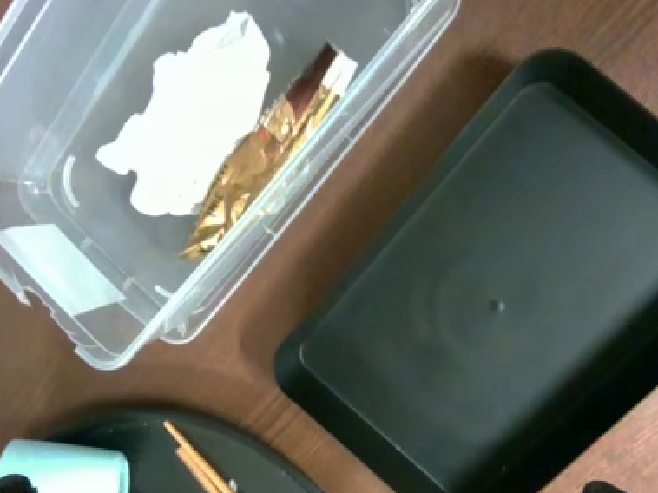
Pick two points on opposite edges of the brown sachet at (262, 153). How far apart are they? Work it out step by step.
Real size: about 15.7 cm
Opposite edges: (189, 238), (346, 57)
Size in pixels = sqrt((346 - 189)^2 + (238 - 57)^2) = 240 px
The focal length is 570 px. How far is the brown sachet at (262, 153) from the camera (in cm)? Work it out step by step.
Depth = focal length * real size / size in pixels = 570 * 15.7 / 240 = 37.3 cm
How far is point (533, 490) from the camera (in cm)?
36.9
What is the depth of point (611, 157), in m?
0.35
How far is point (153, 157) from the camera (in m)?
0.38
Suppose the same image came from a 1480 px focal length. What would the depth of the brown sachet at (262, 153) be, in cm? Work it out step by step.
Depth = focal length * real size / size in pixels = 1480 * 15.7 / 240 = 96.8 cm
